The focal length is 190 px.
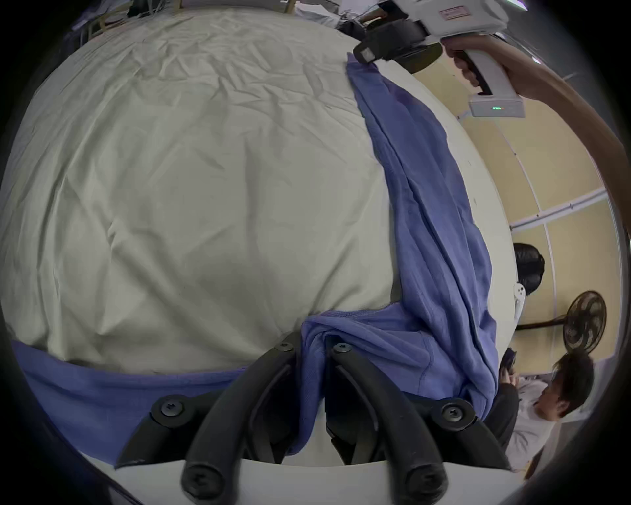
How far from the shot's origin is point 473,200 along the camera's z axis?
26.1cm

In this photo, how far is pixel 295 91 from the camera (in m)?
0.13
